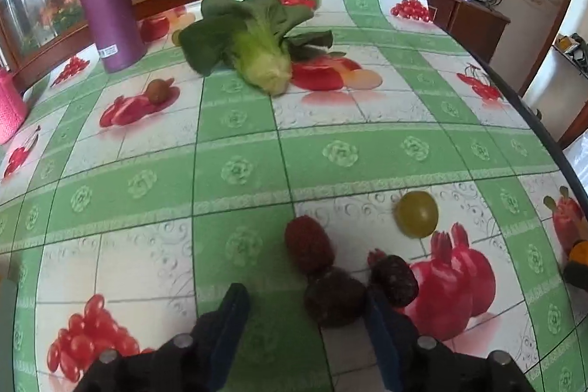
<question>Which horizontal direction in the frame leads the green grape at (417, 213) to the leafy cabbage at (250, 38)?</question>
<answer>left</answer>
<question>Based on the photo, is the dark berry at (334, 297) narrow enough to grip with fingers that open to 5 cm? Write 1 for yes and 0 for no.</question>
<answer>1</answer>
<question>If the robot picked up the leafy cabbage at (250, 38) and carried it to the dark berry at (334, 297), would that object end up farther from the camera or closer to it than where it started?</question>
<answer>closer</answer>
<question>To land on the dark berry at (334, 297), should the green grape at (417, 213) move up or down on screen?</question>
<answer>down</answer>
<question>Starting at the dark berry at (334, 297) in the picture, would you move down or up to reach the leafy cabbage at (250, 38)?</question>
<answer>up</answer>
